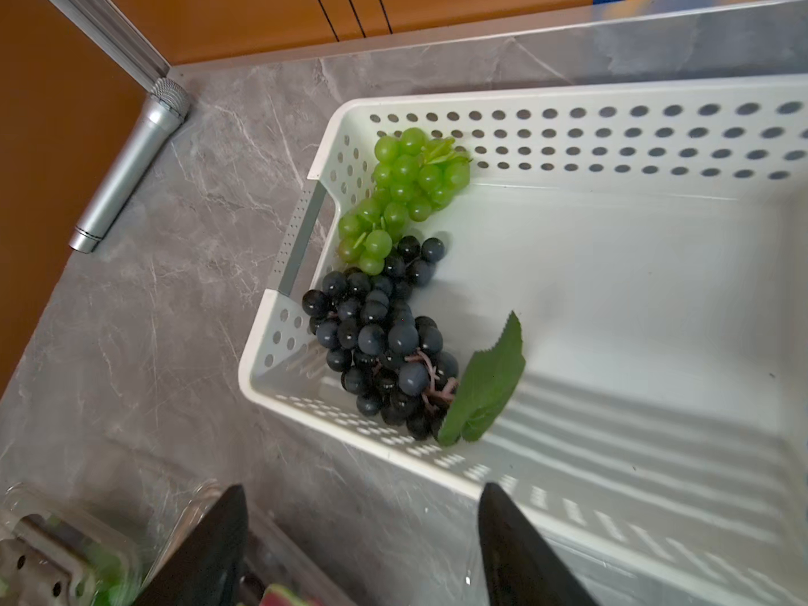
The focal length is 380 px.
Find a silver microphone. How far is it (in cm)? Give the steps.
Location: (163, 113)
Endpoints: (85, 252), (178, 85)
Span in the image = √((178 - 85)² + (252 - 85)²) = 191 px
Real span ≈ 23.2 cm
Depth = focal length · real span / span in the image = 380 · 23.2 / 191 = 46.2 cm
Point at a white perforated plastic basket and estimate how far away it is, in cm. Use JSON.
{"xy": [676, 219], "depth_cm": 24.9}
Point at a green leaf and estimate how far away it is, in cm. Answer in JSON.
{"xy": [486, 383], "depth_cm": 20.4}
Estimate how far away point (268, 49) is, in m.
0.531
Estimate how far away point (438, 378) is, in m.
0.227
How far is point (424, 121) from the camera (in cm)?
27.6
